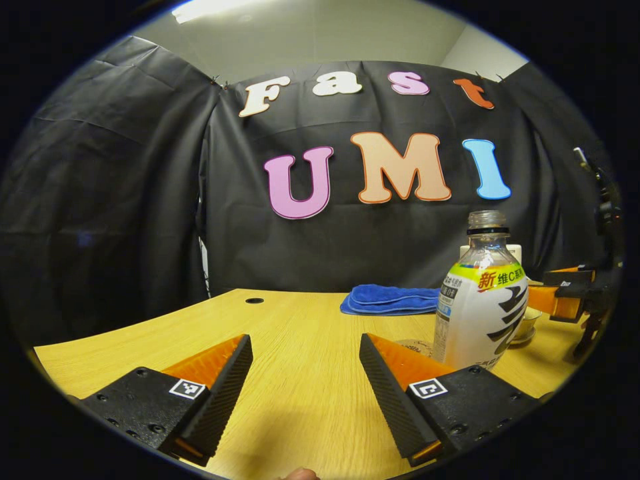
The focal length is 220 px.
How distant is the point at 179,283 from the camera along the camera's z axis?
0.731 metres

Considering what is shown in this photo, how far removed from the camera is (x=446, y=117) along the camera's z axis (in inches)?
27.09

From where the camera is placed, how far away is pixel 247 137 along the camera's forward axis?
2.733ft

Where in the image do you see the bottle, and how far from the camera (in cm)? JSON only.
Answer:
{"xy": [481, 300], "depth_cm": 8.6}

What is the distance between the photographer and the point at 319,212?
0.765m

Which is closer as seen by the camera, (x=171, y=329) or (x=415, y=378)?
(x=415, y=378)

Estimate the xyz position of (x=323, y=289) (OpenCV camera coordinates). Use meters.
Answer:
(0.015, 0.200, 0.748)

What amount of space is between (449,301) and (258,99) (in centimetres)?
117.8

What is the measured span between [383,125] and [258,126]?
0.551 metres

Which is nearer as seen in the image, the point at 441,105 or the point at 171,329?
the point at 171,329

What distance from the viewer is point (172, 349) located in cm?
24.5

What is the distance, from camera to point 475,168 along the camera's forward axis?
2.128ft

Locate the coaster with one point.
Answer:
[414, 345]

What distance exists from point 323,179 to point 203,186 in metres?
0.555

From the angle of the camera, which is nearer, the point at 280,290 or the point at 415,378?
the point at 415,378

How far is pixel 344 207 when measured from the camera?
0.750m

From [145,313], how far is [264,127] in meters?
1.028

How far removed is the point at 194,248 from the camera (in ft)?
2.673

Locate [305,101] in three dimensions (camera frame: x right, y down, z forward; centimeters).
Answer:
(-5.5, -72.0, 77.9)
